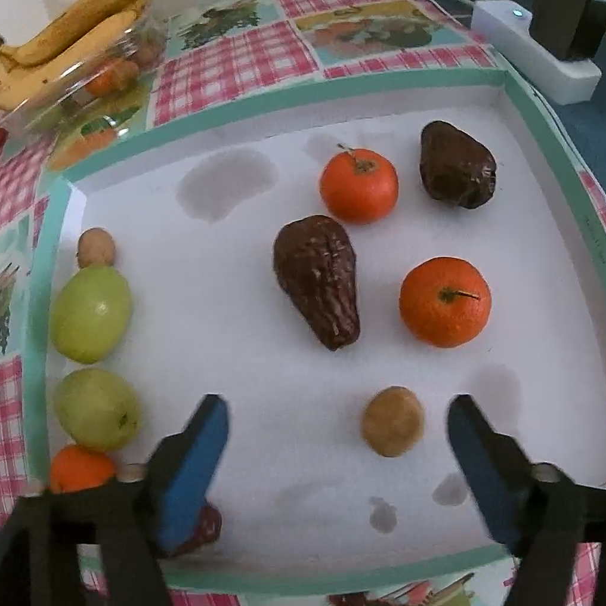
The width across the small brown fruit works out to 2.6 centimeters.
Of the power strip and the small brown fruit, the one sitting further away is the power strip.
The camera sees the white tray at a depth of 16.8 centimeters.
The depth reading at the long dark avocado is 14.3 centimeters.
